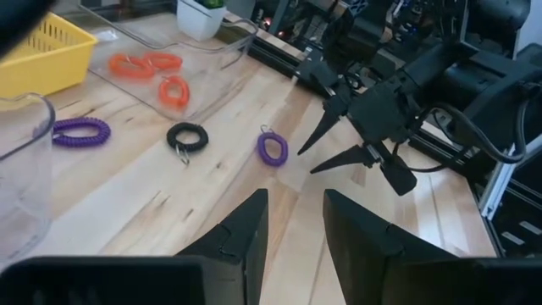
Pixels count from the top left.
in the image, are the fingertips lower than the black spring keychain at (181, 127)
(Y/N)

Y.

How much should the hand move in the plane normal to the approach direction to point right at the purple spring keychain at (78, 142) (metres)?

You'd move 0.208 metres to the left and 0.027 metres down.

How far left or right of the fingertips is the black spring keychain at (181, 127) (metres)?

Probably 0.126 metres to the left.

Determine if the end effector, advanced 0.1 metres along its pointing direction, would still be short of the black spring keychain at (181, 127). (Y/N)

Y

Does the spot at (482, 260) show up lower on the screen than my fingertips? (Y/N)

Y.

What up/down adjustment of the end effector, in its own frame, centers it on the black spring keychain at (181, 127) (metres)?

The up/down move of the end effector in its own frame that lines it up with the black spring keychain at (181, 127) is 0.030 metres down.

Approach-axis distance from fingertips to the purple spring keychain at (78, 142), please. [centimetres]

16.6 centimetres from the fingertips.

